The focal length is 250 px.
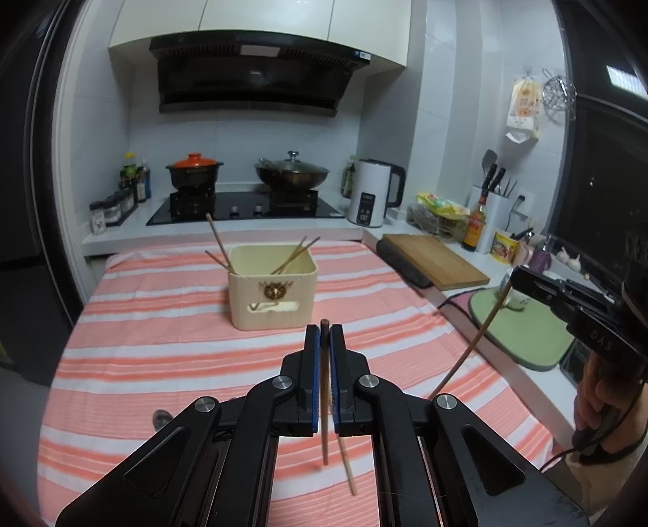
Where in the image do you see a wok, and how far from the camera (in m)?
(292, 172), 0.889 m

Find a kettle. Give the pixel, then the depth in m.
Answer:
(375, 199), 0.863 m

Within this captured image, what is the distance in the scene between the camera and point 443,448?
0.158 feet

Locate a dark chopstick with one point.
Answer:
(324, 405)

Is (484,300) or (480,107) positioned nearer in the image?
(484,300)

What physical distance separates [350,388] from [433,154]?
1139mm

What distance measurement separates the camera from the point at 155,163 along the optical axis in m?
0.989

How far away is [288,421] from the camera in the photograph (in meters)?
0.066

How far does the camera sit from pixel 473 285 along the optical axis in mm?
590

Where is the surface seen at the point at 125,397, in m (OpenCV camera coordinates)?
(-0.311, 0.205, 0.266)

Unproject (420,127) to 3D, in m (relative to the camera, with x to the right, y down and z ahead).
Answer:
(0.414, -0.589, 0.868)

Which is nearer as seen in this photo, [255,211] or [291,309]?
[291,309]

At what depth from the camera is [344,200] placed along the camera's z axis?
4.137 feet

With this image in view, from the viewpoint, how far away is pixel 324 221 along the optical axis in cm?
90.5

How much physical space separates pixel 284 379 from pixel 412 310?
54.3cm

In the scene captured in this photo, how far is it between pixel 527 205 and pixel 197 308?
1181mm

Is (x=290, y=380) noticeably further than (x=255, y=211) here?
No

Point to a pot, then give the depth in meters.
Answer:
(195, 172), 0.817 meters

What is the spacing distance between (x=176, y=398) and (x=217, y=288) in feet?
0.997

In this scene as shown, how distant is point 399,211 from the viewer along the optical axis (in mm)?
1042

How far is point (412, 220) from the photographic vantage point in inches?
40.71

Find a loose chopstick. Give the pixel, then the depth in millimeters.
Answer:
(346,466), 251 millimeters

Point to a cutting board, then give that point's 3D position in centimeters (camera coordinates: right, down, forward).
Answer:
(435, 260), at (33.5, -2.4, 67.9)
